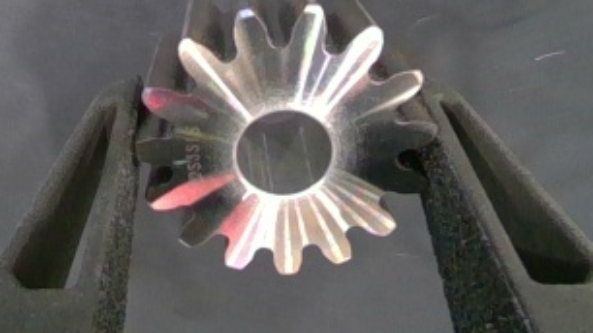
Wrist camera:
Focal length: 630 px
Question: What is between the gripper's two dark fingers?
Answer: A silver metal bevel gear

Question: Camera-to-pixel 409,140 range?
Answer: It's roughly 10.5 cm from the lens.

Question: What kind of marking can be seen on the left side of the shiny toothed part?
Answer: Stamped or engraved characters

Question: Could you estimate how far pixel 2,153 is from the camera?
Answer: Roughly 18.2 cm from the viewpoint.

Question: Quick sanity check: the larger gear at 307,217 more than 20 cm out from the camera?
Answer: no

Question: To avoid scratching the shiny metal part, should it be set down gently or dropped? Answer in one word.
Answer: Gently

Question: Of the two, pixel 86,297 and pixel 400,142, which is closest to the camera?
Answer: Pixel 86,297 is closer to the camera.

